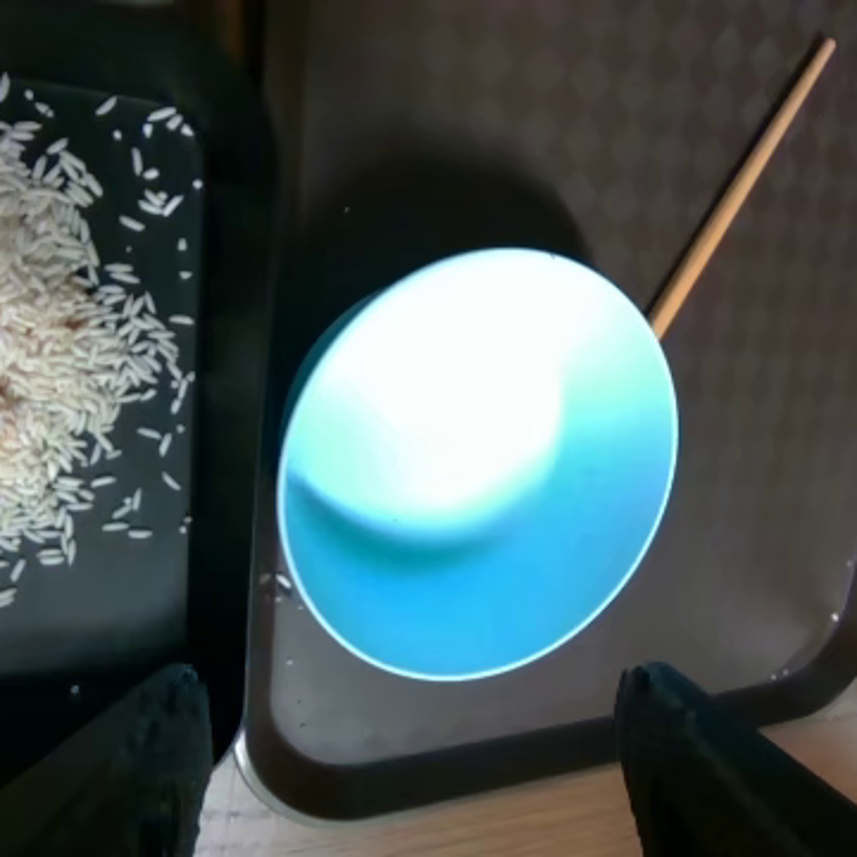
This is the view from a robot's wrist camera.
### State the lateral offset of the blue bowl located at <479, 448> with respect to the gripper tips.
2.4cm to the right

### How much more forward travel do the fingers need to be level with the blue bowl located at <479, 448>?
approx. 15.4cm

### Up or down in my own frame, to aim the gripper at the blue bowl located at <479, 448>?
down

